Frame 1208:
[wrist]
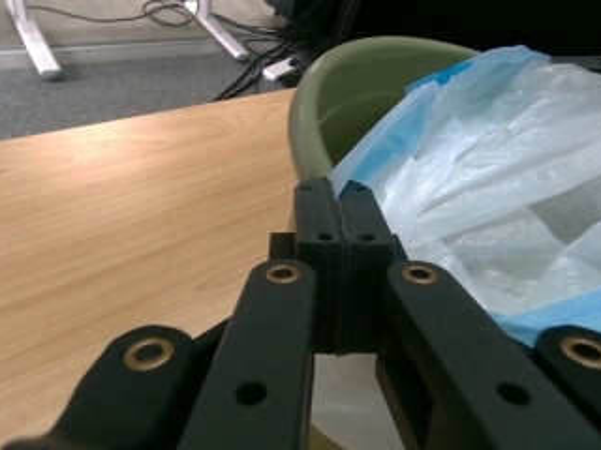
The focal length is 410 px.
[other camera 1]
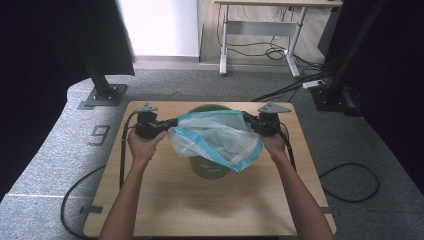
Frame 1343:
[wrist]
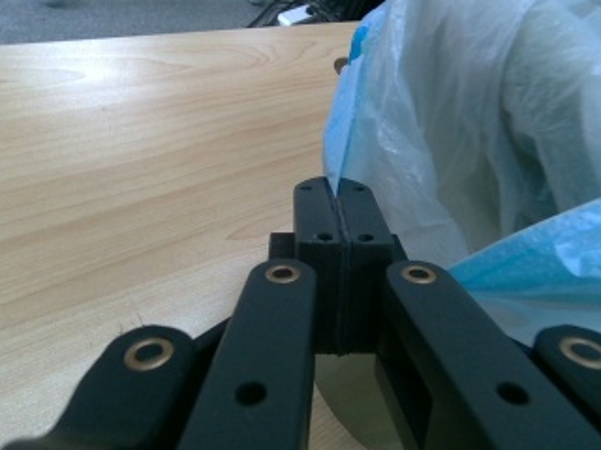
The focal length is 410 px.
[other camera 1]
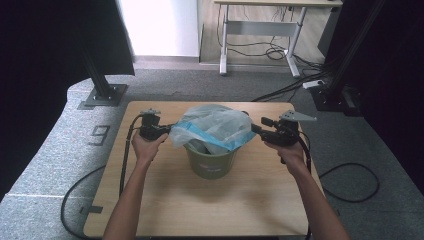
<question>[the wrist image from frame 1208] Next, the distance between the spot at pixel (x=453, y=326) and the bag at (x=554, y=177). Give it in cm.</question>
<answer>13.0 cm</answer>
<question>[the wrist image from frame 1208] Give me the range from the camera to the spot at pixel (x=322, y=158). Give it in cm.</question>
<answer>14.7 cm</answer>
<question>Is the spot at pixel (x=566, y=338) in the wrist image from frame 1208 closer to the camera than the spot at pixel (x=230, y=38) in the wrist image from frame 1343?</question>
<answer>yes</answer>
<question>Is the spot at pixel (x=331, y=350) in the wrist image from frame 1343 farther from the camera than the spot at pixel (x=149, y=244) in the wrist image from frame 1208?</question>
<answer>no</answer>
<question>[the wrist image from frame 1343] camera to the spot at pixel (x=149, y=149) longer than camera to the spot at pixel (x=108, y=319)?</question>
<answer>yes</answer>
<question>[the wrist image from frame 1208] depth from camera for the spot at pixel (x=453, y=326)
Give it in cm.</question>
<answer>6.3 cm</answer>
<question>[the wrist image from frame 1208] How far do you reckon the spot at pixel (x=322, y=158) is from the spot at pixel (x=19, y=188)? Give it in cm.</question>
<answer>29.6 cm</answer>
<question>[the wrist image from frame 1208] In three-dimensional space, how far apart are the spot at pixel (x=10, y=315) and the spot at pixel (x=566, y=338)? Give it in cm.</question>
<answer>30.8 cm</answer>
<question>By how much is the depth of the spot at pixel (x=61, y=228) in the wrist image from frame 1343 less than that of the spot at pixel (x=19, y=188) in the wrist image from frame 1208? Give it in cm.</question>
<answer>9.4 cm</answer>
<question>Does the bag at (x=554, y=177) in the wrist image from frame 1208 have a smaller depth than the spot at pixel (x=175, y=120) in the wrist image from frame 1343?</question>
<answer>yes</answer>
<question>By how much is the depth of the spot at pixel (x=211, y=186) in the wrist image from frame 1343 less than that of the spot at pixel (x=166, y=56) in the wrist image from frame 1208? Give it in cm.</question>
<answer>137.5 cm</answer>
